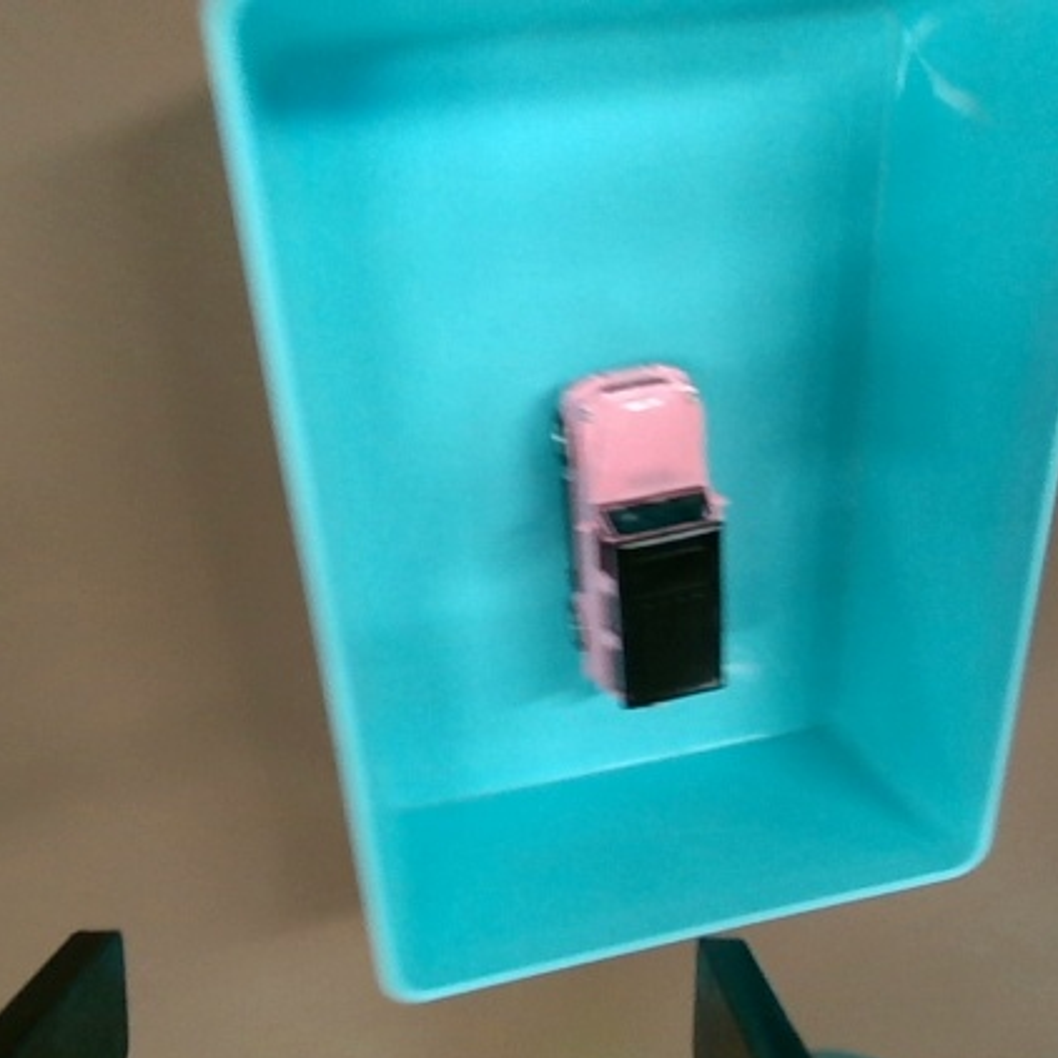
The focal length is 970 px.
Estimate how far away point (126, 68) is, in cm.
29.8
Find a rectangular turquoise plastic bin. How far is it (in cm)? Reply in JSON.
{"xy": [833, 211], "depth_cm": 35.7}
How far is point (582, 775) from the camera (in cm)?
44.5
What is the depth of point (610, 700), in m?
0.43
